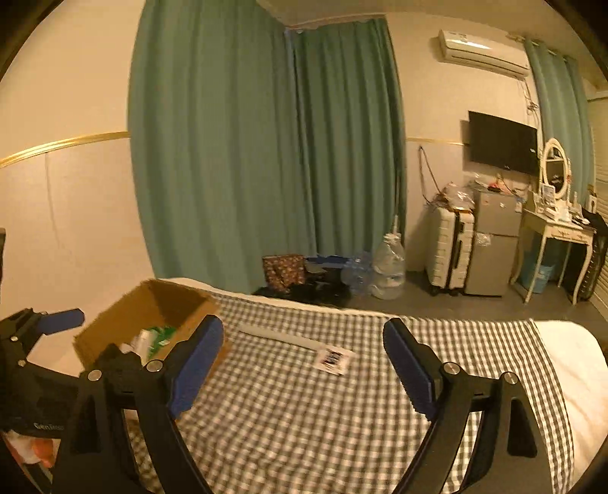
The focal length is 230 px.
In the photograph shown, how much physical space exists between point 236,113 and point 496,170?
1900 mm

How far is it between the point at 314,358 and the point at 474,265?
1480 millimetres

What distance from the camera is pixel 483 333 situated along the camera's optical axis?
363mm

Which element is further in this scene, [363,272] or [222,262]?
[363,272]

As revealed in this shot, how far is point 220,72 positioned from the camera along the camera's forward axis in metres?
0.892

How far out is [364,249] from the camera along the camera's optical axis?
81.20 inches

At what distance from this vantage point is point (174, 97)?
0.693 metres

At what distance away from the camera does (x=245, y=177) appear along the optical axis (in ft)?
4.177

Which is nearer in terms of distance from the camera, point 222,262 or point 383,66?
point 222,262

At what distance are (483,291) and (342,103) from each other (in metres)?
1.869

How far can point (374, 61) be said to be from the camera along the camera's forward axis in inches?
55.23

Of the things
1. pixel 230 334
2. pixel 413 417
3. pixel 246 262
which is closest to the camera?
pixel 413 417

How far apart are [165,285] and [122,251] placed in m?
0.323

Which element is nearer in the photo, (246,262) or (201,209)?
(201,209)

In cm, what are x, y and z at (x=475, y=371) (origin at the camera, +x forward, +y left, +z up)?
(29.5, -30.4, -21.2)

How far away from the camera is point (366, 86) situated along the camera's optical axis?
5.003 feet

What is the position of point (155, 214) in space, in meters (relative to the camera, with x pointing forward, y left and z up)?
(0.795, 0.608, 0.155)

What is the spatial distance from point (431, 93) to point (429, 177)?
2.346ft

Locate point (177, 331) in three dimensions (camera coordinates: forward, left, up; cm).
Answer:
(29.2, 18.8, -11.6)

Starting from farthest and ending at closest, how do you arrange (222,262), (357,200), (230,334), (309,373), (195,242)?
(357,200), (222,262), (195,242), (230,334), (309,373)

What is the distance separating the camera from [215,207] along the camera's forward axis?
3.457 ft

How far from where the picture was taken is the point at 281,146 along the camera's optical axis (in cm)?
163.5

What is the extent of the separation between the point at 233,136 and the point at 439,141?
4.889 ft
